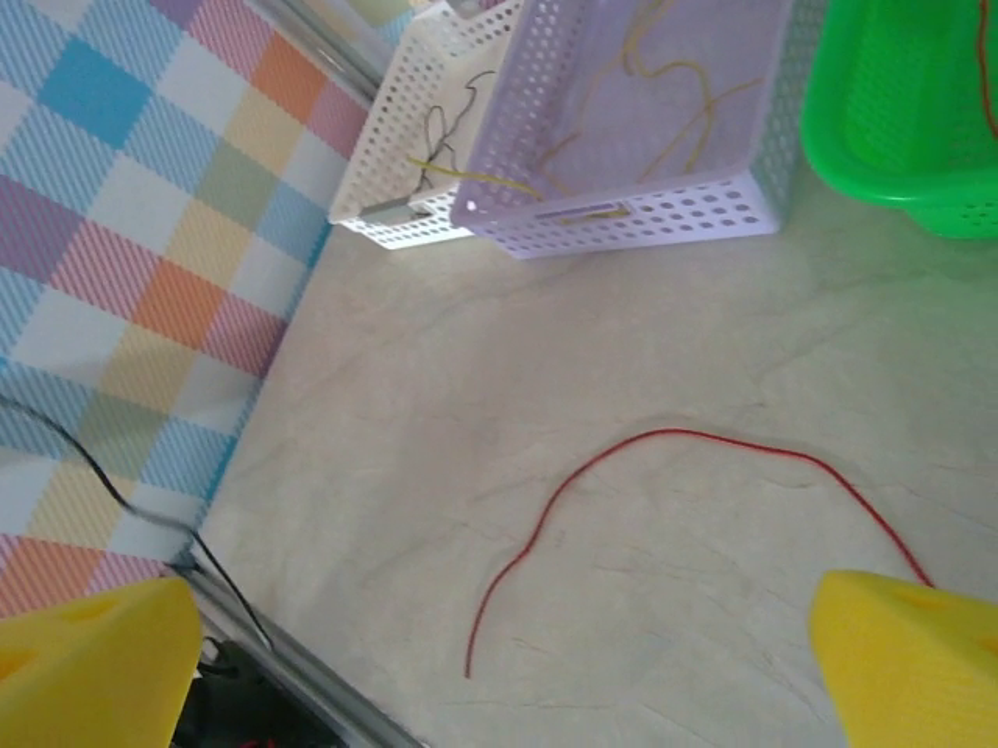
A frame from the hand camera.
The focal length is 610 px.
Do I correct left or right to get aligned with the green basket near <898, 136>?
right
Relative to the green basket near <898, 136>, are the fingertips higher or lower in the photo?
lower
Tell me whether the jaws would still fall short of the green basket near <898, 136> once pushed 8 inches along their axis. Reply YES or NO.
YES
